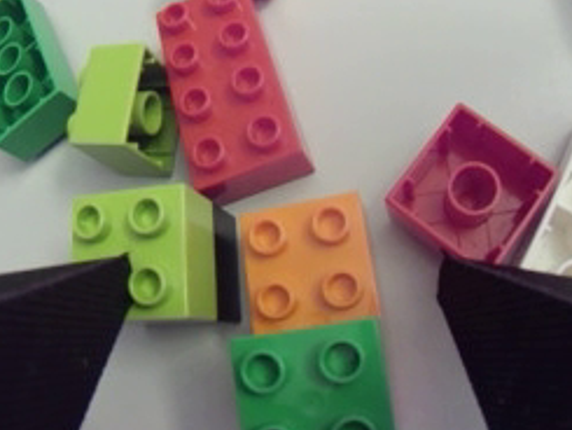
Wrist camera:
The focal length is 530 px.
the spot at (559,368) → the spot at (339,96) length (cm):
11.0
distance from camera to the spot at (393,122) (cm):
15.1
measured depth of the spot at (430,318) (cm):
13.8
